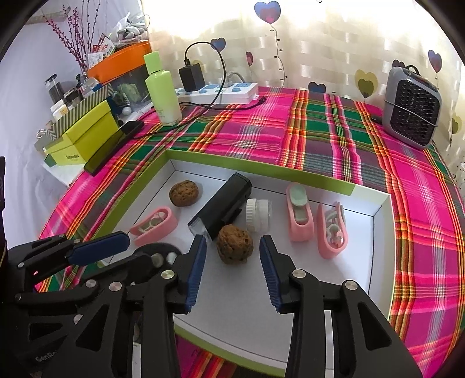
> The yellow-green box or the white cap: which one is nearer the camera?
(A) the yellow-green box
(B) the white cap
B
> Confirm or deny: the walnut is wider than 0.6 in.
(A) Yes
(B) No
A
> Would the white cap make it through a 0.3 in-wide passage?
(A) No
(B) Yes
A
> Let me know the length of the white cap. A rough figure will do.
1 in
